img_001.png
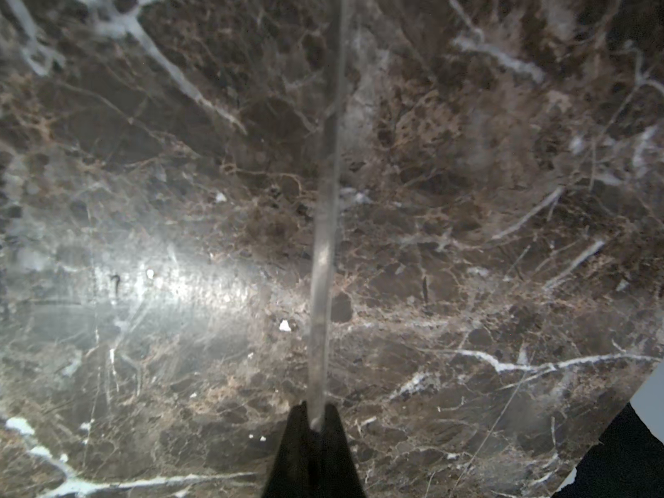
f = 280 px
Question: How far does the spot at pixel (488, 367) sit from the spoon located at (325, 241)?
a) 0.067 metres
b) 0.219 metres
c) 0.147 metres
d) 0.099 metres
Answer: c) 0.147 metres

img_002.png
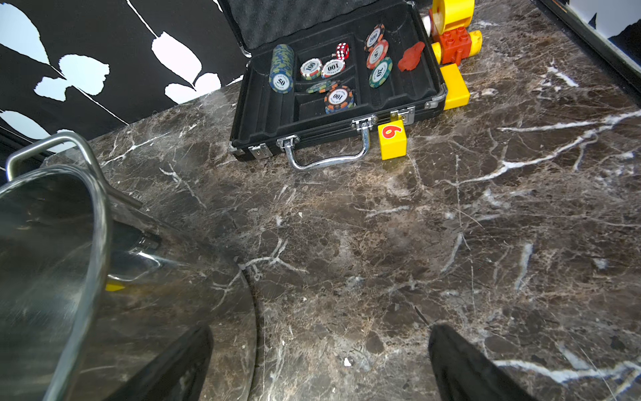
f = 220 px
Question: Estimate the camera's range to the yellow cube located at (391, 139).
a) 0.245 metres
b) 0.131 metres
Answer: a) 0.245 metres

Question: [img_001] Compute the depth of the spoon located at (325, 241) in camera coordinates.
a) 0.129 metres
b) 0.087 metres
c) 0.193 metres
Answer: a) 0.129 metres

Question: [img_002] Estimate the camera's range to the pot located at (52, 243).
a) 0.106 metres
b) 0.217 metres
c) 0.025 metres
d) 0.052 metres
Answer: b) 0.217 metres

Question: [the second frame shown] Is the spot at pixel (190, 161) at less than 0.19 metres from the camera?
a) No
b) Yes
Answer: a) No

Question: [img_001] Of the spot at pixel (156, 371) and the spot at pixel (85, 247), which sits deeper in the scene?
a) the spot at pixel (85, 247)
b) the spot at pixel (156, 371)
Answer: b) the spot at pixel (156, 371)

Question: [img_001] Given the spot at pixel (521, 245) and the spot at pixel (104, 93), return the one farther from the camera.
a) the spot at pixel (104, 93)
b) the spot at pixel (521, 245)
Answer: b) the spot at pixel (521, 245)

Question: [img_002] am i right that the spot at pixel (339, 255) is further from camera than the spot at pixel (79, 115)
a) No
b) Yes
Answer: a) No

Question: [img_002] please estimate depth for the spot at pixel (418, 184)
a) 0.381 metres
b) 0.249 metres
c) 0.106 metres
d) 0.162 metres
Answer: b) 0.249 metres

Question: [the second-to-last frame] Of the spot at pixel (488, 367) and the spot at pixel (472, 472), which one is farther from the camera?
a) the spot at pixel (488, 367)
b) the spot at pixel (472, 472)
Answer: b) the spot at pixel (472, 472)

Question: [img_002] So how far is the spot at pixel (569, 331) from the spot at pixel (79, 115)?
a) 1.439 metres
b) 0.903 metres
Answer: b) 0.903 metres

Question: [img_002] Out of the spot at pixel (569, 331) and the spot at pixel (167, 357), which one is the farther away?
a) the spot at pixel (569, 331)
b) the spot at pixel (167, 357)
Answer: a) the spot at pixel (569, 331)

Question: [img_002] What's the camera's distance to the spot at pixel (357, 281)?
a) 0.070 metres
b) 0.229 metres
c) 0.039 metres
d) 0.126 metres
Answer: b) 0.229 metres

